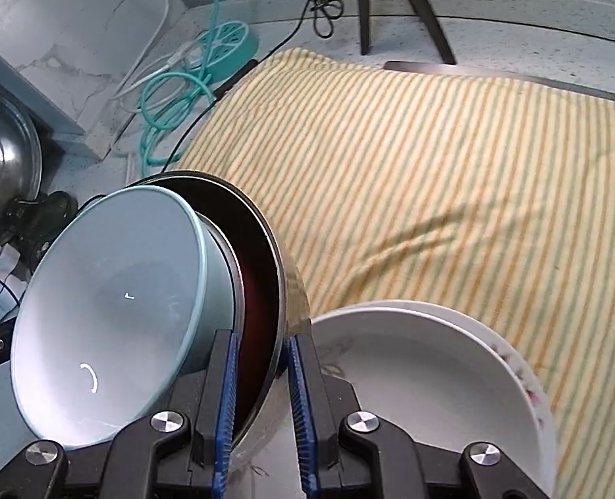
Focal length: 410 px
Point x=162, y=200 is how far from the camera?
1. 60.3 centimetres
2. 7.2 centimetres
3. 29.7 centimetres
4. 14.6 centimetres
4
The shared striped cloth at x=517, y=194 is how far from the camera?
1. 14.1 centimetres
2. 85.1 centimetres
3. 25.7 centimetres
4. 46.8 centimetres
3
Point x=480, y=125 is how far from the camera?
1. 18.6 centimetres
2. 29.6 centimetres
2
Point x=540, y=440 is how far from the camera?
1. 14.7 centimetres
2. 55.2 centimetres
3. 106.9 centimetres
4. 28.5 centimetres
1
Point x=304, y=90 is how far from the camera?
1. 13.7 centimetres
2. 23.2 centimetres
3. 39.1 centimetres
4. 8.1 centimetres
3
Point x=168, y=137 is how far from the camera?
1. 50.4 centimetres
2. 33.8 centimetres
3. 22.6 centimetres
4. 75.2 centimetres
1
